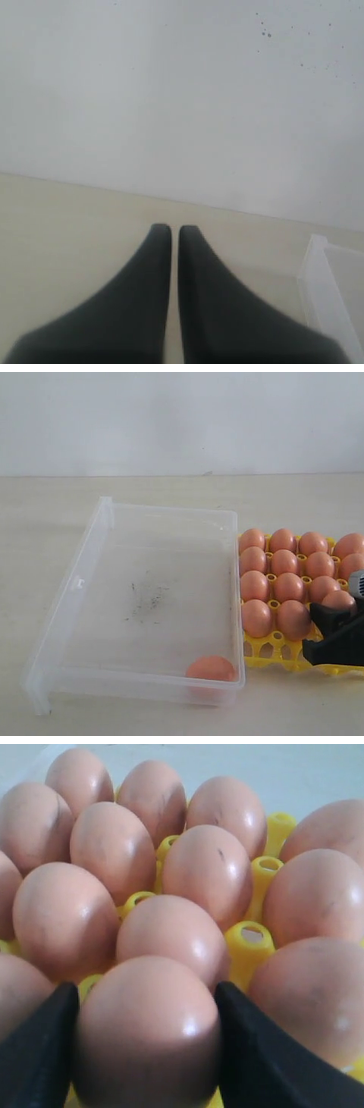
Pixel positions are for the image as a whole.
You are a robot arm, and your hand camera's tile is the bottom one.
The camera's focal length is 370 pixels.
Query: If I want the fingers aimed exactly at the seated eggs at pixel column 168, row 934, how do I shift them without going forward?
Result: 0.007 metres to the right; 0.023 metres up
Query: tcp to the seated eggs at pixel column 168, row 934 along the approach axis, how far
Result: 0.007 metres
